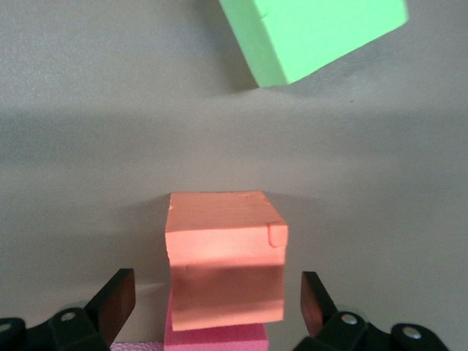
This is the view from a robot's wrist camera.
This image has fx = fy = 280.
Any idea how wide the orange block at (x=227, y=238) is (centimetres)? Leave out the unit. 5.8
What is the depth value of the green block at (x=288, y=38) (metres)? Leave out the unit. 0.118
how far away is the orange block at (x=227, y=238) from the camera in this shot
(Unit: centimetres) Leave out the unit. 13.8
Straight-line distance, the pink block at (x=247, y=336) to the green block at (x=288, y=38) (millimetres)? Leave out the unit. 158
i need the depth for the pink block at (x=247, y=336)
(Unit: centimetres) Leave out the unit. 16.4
